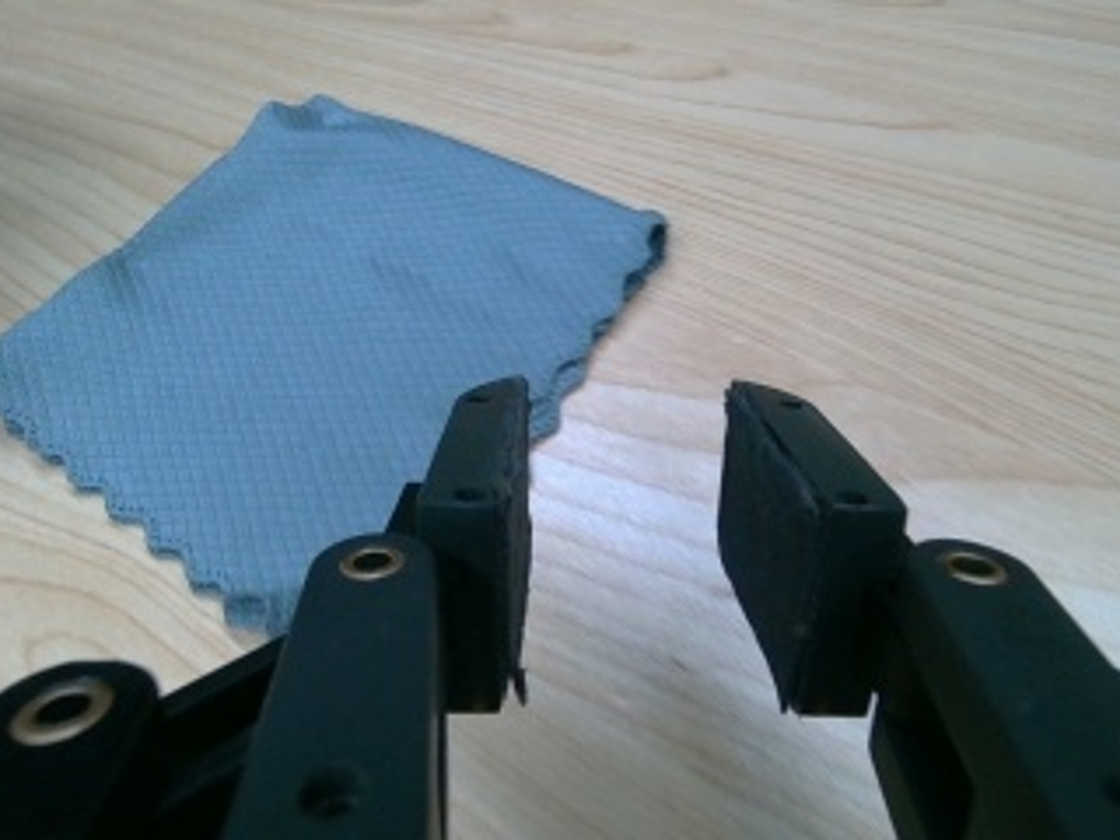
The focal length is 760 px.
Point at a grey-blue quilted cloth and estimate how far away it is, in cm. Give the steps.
Pixel: (372, 271)
Endpoints: (114, 516), (526, 169)
Size in the image = √((526 - 114)² + (516 - 169)²) = 539 px
Physical size ≈ 12.9 cm
Distance from the camera = focal length · physical size / size in the image = 760 · 12.9 / 539 = 18.2 cm
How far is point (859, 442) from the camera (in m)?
0.154
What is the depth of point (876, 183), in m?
0.196
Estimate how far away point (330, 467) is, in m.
0.159
